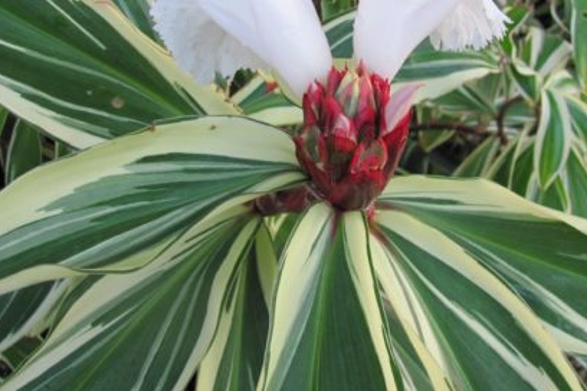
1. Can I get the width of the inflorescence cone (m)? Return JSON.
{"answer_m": 0.058}
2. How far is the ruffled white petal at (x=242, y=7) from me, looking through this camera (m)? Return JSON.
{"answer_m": 0.527}
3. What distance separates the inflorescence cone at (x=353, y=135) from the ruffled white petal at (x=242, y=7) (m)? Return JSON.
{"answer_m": 0.069}
